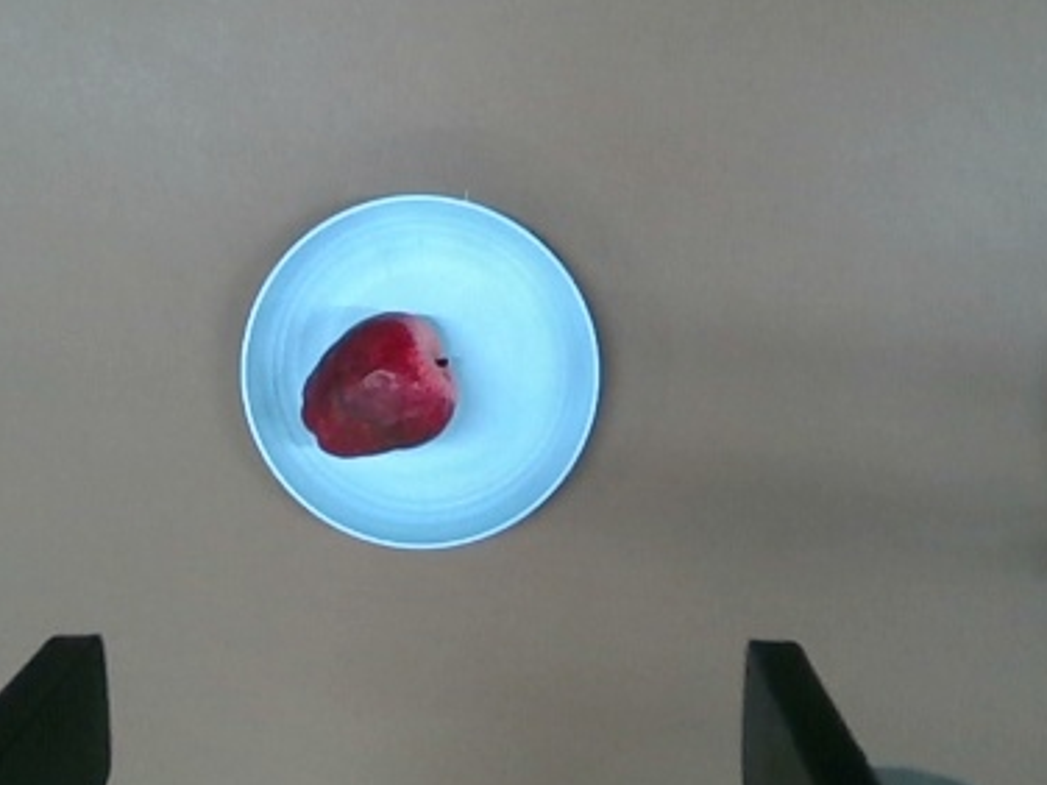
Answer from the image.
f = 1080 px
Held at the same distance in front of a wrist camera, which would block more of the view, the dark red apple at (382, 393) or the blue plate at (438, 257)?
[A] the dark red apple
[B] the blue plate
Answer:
B
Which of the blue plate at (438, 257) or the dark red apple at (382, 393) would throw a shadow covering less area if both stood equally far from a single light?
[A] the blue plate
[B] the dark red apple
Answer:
B
